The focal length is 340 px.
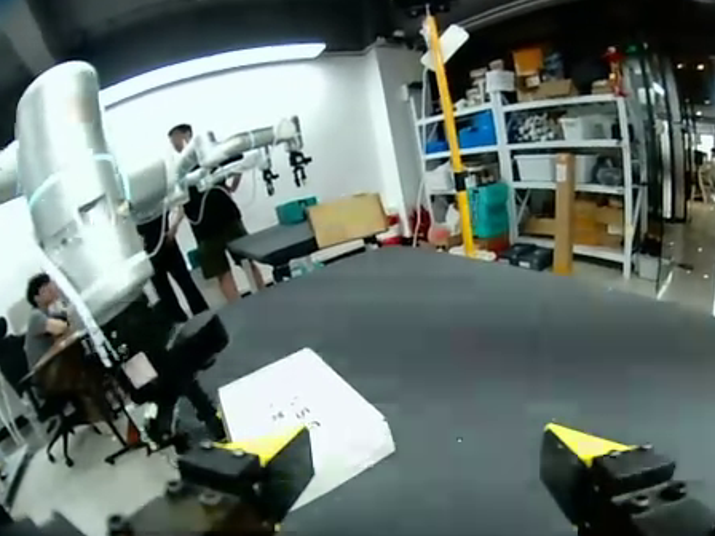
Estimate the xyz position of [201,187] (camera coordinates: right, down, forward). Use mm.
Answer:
(-1141, -591, 2194)

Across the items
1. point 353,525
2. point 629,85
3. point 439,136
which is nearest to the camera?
point 353,525

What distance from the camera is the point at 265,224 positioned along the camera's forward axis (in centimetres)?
331.1

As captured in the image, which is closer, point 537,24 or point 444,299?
point 444,299

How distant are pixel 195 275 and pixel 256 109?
68.56 inches

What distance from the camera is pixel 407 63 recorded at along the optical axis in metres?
3.534

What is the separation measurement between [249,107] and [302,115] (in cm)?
59.4

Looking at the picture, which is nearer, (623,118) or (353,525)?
(353,525)

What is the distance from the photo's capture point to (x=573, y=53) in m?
1.835

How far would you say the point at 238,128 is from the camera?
9.988 ft

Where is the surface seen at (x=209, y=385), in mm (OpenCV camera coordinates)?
(-256, 186, 501)

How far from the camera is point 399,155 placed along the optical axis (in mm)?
3753

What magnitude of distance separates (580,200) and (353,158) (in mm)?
2461

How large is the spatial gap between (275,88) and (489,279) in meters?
3.385

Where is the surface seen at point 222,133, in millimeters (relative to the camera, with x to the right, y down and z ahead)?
(-1388, -1344, 2969)

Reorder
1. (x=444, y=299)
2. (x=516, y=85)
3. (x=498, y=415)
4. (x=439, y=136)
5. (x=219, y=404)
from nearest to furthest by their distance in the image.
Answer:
(x=498, y=415) < (x=219, y=404) < (x=444, y=299) < (x=516, y=85) < (x=439, y=136)

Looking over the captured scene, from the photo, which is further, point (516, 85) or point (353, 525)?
point (516, 85)

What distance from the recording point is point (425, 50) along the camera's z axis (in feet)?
11.466

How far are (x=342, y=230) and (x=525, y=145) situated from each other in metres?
1.919

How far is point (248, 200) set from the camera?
10.252ft

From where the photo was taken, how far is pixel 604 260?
2.270 metres

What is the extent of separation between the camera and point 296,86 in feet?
10.658

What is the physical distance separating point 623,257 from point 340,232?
2090 millimetres
